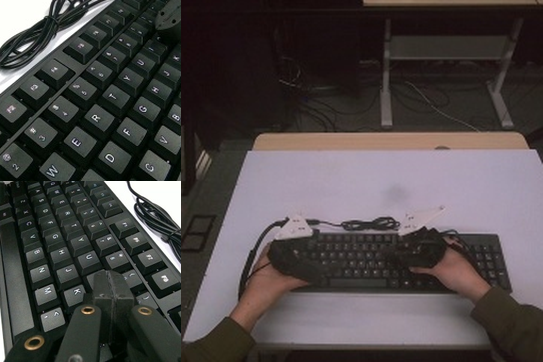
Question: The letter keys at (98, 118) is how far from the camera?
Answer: 13.3 centimetres.

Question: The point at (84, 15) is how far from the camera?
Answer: 22.0 centimetres.

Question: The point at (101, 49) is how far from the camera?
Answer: 16.9 centimetres.

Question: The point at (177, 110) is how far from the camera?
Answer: 14.7 centimetres.

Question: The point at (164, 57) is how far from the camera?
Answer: 17.7 centimetres.

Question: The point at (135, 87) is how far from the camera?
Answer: 15.1 centimetres.

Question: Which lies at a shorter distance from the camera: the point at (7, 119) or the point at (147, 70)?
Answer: The point at (7, 119).

